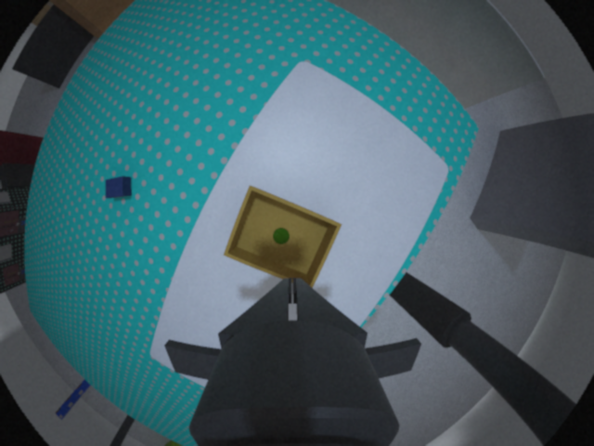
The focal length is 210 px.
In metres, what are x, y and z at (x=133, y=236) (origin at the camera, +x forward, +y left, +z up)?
(0.249, 0.253, -0.021)

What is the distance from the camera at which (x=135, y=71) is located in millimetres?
211

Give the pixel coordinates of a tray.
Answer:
(275, 255)

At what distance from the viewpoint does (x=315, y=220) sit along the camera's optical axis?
26.0cm

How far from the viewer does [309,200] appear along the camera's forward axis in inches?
10.23

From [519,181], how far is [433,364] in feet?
5.008

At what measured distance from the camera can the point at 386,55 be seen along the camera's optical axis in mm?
239

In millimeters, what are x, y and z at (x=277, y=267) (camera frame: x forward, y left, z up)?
(250, 23, -54)

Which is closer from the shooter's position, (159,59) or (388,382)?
(159,59)

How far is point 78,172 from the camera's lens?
0.734 feet

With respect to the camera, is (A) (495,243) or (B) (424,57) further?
(A) (495,243)

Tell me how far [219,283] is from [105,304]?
0.277m

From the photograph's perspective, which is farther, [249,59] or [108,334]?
[108,334]

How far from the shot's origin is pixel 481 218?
922 millimetres

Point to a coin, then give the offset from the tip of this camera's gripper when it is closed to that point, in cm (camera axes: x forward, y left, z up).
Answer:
[280,235], offset (8.6, 1.6, 3.5)

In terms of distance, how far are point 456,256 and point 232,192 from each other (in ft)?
4.566

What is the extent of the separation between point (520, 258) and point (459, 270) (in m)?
1.082

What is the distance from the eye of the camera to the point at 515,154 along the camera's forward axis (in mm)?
771

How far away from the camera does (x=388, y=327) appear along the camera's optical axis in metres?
1.072

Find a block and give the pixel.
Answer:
(118,187)
